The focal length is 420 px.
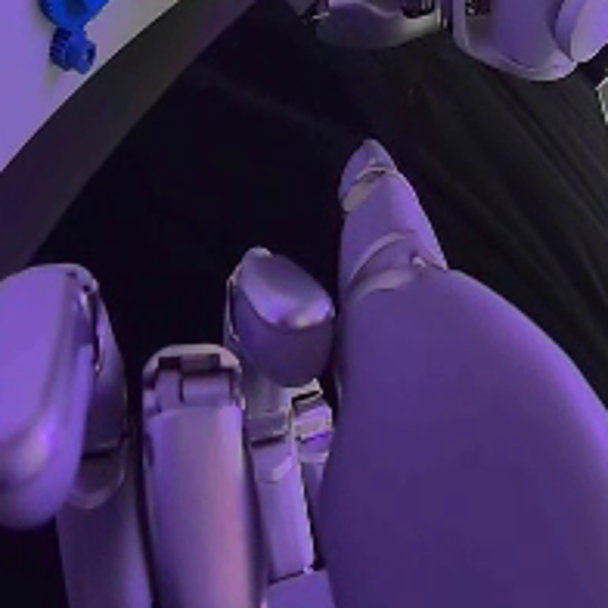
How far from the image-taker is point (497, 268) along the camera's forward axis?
102.4 cm

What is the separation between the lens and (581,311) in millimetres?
1156

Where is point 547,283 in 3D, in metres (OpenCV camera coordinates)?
(0.724, -0.052, 1.114)

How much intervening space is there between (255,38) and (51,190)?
0.715 metres

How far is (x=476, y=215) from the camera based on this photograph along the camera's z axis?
3.467ft

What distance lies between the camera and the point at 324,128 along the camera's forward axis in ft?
2.918

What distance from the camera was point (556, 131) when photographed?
5.152 ft

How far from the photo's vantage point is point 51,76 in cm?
22.4

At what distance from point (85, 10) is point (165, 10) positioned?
0.546 feet

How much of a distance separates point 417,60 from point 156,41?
105.7cm

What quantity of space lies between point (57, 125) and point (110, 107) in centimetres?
7.5

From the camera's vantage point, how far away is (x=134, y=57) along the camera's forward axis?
33.7 cm

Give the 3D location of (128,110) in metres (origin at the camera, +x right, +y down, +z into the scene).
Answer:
(-0.174, -0.149, 0.380)

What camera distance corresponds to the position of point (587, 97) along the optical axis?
207.9cm

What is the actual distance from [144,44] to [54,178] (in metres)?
0.120

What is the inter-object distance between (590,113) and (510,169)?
4.375 ft

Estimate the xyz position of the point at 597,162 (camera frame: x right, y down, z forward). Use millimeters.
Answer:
(1440, -588, 1713)

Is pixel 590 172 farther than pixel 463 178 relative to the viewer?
Yes

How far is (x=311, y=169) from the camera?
0.835 meters
